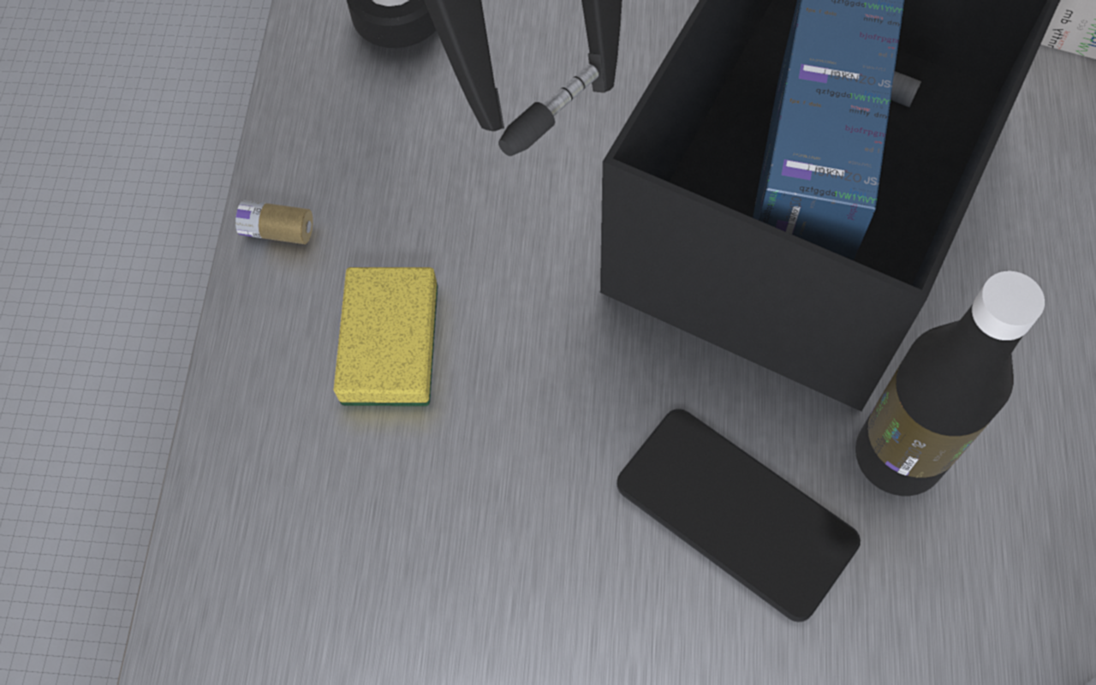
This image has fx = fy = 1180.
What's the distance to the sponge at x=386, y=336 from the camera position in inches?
31.9

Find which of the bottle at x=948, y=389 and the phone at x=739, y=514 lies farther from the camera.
phone

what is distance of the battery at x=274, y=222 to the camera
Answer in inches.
33.5

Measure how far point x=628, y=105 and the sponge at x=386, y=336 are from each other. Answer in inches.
10.7

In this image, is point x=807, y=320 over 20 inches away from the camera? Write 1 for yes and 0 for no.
1

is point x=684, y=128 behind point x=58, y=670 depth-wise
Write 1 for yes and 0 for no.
0

